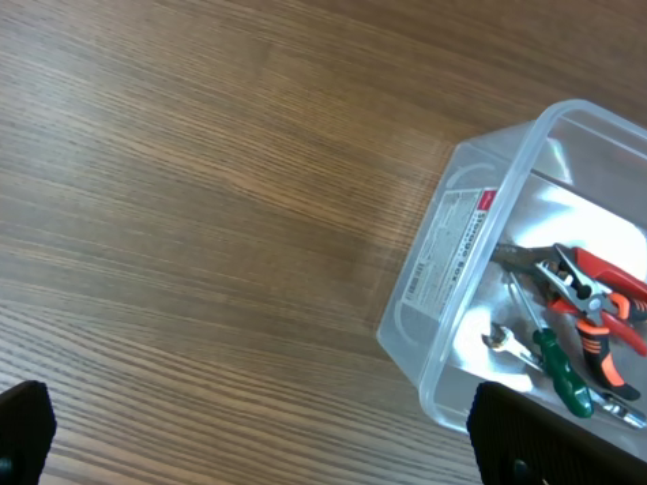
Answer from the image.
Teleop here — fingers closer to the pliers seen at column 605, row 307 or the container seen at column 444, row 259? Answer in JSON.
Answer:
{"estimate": "container"}
